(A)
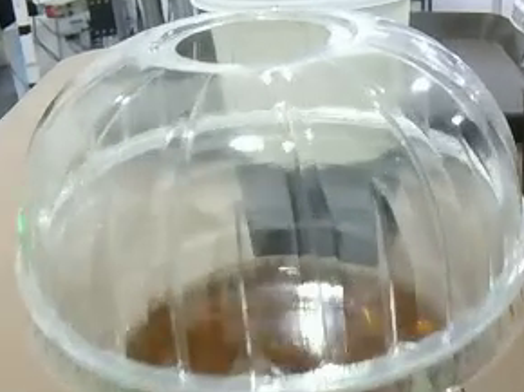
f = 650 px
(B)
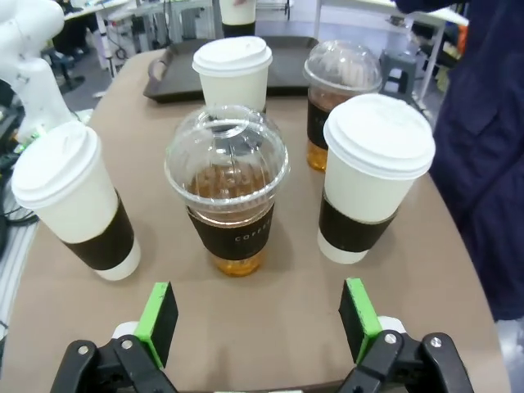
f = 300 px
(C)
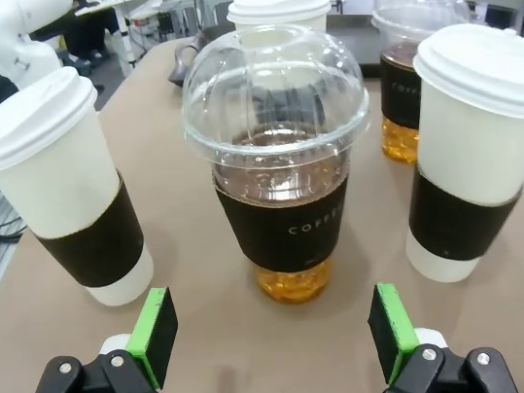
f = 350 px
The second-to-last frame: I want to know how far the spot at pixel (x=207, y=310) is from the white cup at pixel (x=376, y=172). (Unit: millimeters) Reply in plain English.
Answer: I get 208 mm.
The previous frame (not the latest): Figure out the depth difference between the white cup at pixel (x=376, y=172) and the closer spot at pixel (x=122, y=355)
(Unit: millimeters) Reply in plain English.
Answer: It's 112 mm deeper.
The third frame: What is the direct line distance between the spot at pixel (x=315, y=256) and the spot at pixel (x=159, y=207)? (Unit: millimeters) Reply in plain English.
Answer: It comes to 194 mm.
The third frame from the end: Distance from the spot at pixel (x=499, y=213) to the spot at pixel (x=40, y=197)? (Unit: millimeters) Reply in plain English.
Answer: ~71 mm
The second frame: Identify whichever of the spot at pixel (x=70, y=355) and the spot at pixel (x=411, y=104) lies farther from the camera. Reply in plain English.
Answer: The spot at pixel (x=411, y=104), I'd say.
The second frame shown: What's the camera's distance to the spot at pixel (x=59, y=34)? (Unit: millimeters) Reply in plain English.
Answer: Roughly 2053 mm from the viewpoint.
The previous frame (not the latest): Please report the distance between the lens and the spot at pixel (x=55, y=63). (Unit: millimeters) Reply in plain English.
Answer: It's about 2590 mm away.
